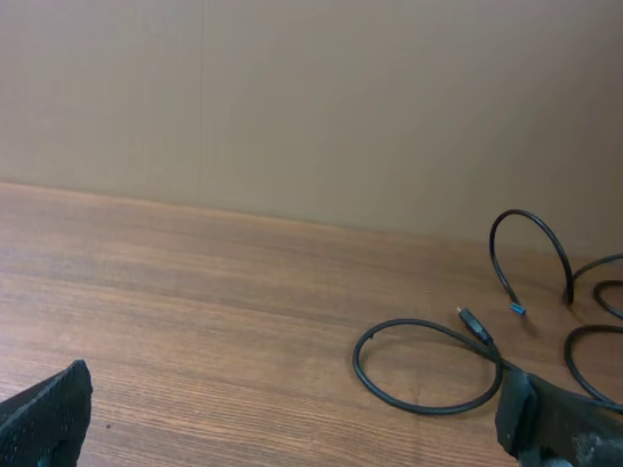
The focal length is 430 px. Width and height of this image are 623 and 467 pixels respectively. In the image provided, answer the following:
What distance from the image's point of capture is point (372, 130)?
58.1cm

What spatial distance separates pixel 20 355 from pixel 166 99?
1.240 ft

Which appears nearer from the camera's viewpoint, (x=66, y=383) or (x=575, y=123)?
(x=66, y=383)

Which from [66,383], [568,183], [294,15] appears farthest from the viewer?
[568,183]

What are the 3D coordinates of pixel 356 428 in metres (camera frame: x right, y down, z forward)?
(0.033, 0.142, 0.315)

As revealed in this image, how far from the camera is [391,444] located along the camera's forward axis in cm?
30.5

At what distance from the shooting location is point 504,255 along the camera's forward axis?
600 mm

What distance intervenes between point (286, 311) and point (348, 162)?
0.841 ft

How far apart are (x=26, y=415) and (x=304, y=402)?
28.2 cm

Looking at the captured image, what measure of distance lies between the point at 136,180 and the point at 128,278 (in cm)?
23.5

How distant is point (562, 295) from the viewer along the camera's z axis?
1.700ft

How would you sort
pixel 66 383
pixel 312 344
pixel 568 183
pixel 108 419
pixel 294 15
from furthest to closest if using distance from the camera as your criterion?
pixel 568 183, pixel 294 15, pixel 312 344, pixel 108 419, pixel 66 383

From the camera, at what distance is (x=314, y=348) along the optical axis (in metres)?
0.388

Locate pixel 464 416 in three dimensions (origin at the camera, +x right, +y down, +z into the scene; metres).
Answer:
(0.118, 0.142, 0.335)

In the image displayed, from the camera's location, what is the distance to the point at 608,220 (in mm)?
602

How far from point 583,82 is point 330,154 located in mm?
322

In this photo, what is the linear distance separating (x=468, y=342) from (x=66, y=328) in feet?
1.216

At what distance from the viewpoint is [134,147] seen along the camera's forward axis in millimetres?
624

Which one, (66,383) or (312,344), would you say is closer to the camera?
(66,383)

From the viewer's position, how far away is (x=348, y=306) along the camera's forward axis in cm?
45.5

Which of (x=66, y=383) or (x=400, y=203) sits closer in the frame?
(x=66, y=383)

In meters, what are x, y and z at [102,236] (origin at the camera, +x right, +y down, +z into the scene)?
(-0.264, 0.004, 0.536)

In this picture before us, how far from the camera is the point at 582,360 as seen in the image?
41.3cm
